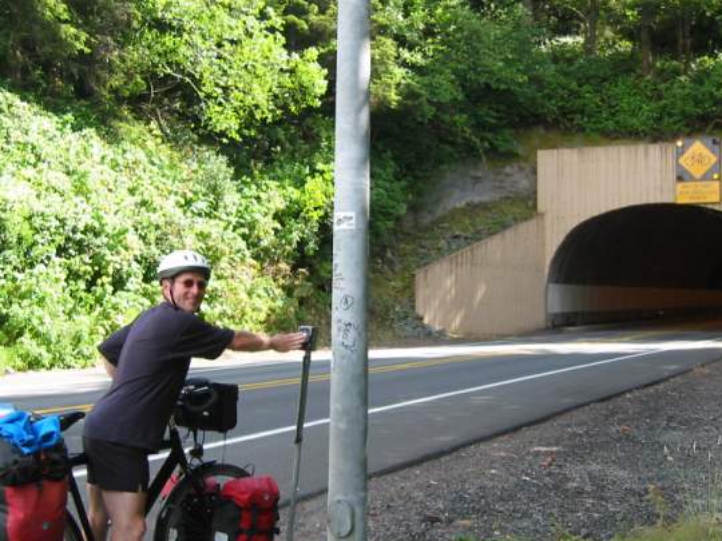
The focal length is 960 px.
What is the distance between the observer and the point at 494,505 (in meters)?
7.14

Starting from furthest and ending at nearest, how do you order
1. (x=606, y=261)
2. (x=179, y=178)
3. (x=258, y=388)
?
(x=606, y=261), (x=179, y=178), (x=258, y=388)

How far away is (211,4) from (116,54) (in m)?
3.32

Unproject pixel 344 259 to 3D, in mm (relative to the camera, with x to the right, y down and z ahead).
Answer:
(-89, -57, 5171)

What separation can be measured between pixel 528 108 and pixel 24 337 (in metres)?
23.8

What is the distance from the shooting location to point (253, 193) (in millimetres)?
27502

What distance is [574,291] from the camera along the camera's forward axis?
1473 inches

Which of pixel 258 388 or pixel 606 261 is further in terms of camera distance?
pixel 606 261

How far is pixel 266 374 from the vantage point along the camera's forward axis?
654 inches

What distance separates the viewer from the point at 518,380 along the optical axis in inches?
627

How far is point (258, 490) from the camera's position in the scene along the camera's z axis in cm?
479

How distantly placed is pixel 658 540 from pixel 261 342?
2.31 m

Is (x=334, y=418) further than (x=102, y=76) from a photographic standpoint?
No

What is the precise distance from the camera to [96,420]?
14.3ft

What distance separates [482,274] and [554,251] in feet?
11.4

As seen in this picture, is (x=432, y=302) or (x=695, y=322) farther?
(x=695, y=322)

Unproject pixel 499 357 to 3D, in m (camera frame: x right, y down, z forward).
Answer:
(3.00, 1.88, 20.80)

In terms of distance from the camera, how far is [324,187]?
2866cm

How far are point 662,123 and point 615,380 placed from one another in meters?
22.8

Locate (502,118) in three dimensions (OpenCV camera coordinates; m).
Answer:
(5.43, -5.86, 37.11)

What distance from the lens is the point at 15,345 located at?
1888 centimetres

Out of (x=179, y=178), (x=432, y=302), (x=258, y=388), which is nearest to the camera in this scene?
(x=258, y=388)

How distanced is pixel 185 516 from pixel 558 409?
27.1 feet
